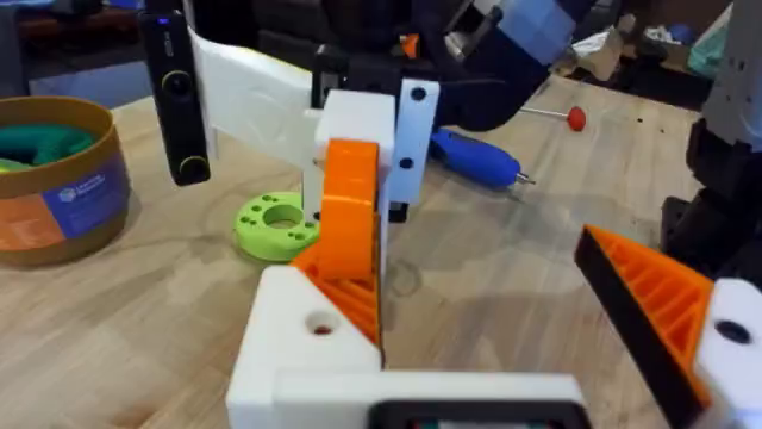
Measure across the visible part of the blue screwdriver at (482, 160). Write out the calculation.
True size ≈ 4.7 cm
Endpoints: (474, 180), (490, 144)
Size in the image = sqrt((490 - 474)^2 + (180 - 144)^2) = 39 px
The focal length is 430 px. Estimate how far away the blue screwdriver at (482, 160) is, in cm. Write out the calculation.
Depth = focal length * true size / size in the image = 430 * 4.7 / 39 = 51.8 cm
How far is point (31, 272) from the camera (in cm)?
36.0
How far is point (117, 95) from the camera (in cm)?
134.8
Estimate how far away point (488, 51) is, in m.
0.270
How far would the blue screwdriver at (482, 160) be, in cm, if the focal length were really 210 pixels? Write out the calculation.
Depth = focal length * true size / size in the image = 210 * 4.7 / 39 = 25.3 cm
